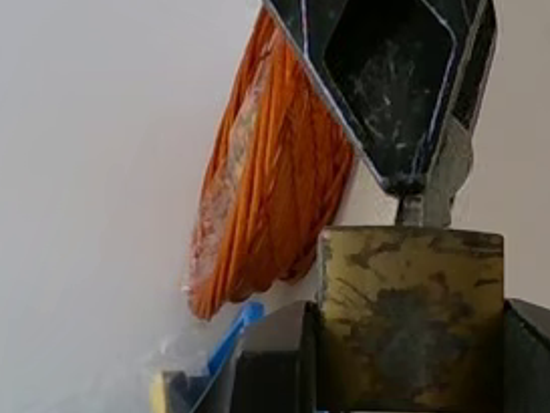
| the brass padlock at pixel (x=407, y=321) distance to camera | 9.5 centimeters |
| more distant of the surface at (x=208, y=242) / the surface at (x=432, y=85) | the surface at (x=208, y=242) |
| deeper object, the surface at (x=103, y=206) vs the surface at (x=297, y=361) | the surface at (x=103, y=206) |
| distance from camera to the surface at (x=170, y=305) | 69.5 centimeters |
| the surface at (x=115, y=206) distance from viewpoint | 73.3 centimeters |
| the surface at (x=248, y=395) camera distance | 7.4 centimeters |
